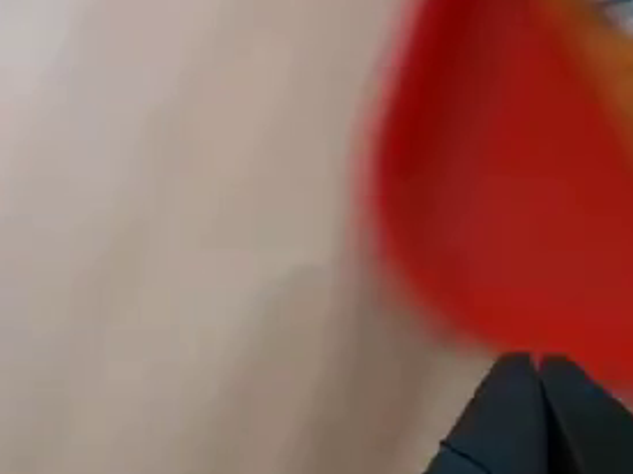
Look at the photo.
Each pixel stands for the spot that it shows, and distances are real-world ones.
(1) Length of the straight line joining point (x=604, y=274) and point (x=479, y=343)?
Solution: distance from point (x=604, y=274) to point (x=479, y=343) is roughly 2.1 inches
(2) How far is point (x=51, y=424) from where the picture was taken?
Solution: The distance between the lens and point (x=51, y=424) is 11.8 inches.
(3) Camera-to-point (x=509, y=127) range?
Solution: The range from the camera to point (x=509, y=127) is 11.3 inches.
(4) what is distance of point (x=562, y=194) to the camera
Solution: The distance between the lens and point (x=562, y=194) is 10.9 inches.
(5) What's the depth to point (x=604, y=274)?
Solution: The camera's distance to point (x=604, y=274) comes out to 10.5 inches.
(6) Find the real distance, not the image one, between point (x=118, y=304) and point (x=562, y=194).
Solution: A string stretched from point (x=118, y=304) to point (x=562, y=194) would measure 6.9 inches.
